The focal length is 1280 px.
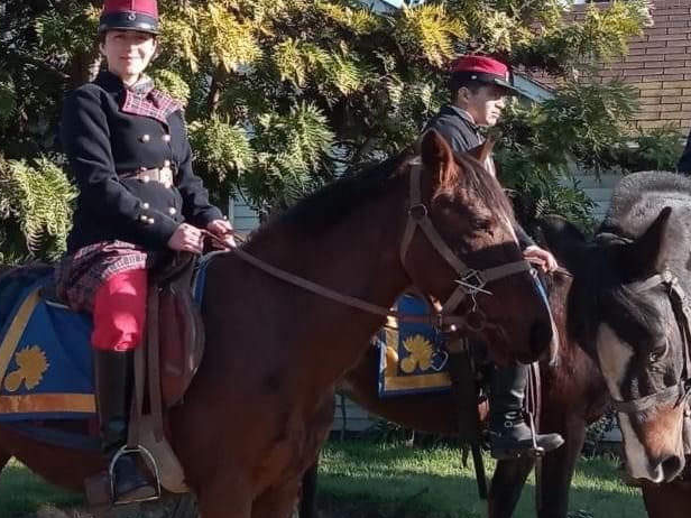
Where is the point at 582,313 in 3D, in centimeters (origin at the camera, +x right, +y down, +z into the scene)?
(74, 17, 404)

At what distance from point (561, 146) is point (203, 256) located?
3684 millimetres

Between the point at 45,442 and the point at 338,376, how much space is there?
1.27 metres

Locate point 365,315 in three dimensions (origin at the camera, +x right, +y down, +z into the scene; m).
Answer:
(0.07, 0.20, 4.51)

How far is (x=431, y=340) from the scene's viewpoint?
652cm

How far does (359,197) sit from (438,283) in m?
0.51

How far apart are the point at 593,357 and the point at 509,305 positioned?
31 cm

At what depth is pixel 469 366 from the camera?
20.7ft

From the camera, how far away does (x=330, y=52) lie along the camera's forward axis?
25.4 feet

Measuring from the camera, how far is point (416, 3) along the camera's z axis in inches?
321

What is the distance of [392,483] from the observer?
10.3 metres

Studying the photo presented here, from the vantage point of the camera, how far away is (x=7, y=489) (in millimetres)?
9982

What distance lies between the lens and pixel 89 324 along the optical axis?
5014mm

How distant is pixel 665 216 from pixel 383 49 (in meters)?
4.40

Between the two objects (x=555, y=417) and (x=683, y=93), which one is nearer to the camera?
(x=555, y=417)

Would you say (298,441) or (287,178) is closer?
(298,441)

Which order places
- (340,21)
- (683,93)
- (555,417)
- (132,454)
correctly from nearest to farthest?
(132,454)
(555,417)
(340,21)
(683,93)

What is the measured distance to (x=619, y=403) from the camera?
152 inches

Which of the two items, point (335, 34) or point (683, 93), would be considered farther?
point (683, 93)

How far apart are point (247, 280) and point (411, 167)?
2.55 ft

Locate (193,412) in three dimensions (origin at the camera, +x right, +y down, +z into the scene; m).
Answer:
(-0.55, 0.55, 4.57)

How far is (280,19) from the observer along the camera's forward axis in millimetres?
7806

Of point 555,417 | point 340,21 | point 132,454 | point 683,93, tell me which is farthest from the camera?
point 683,93
